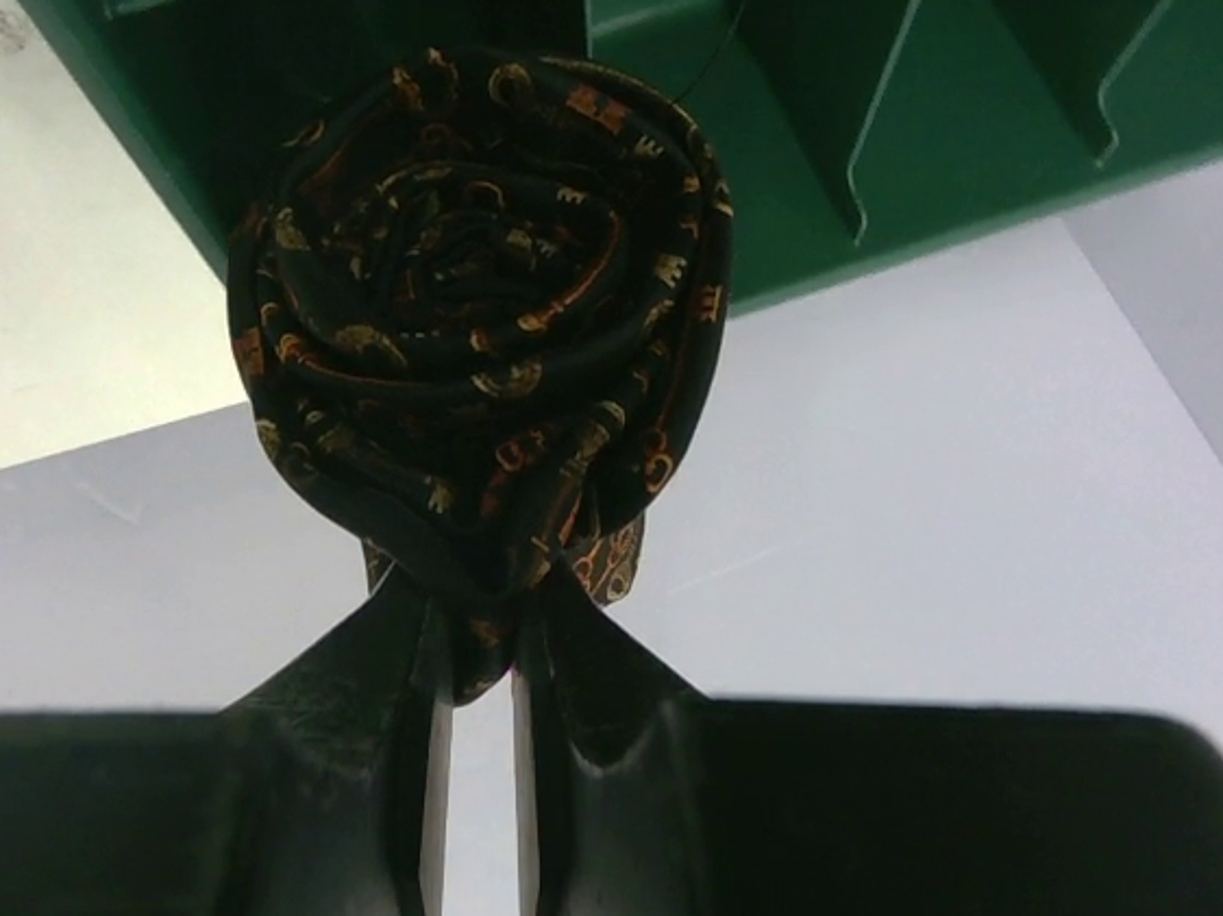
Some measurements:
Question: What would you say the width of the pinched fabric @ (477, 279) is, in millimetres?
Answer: Around 73 mm

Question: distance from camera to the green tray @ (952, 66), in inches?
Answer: Around 8.3 in

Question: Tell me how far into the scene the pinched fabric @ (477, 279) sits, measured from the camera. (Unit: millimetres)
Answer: Around 134 mm

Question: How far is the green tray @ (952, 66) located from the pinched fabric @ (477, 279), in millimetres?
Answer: Around 144 mm

